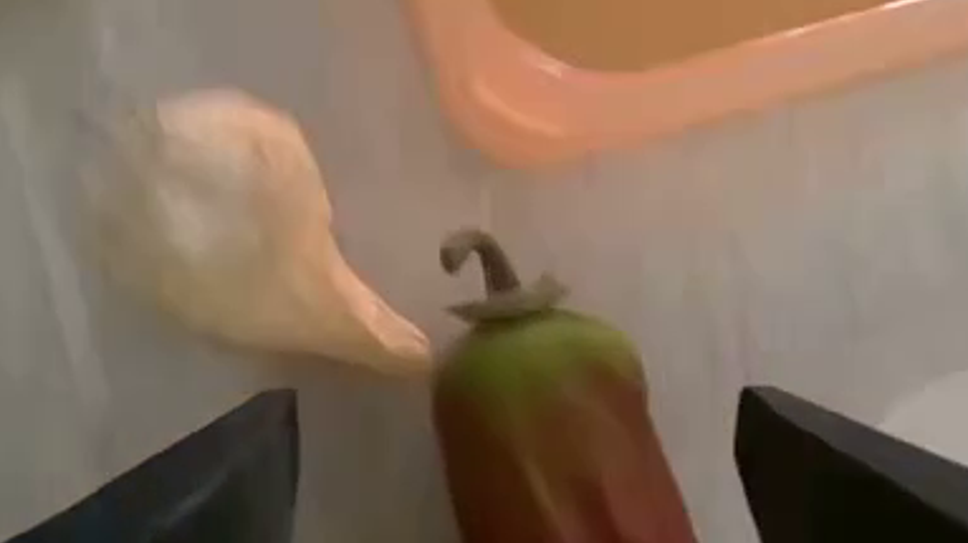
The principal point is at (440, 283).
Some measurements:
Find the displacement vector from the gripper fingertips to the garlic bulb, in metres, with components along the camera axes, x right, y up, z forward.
[-0.047, 0.027, 0.025]
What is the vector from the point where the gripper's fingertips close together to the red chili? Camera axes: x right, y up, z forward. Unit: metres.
[0.010, -0.017, 0.036]
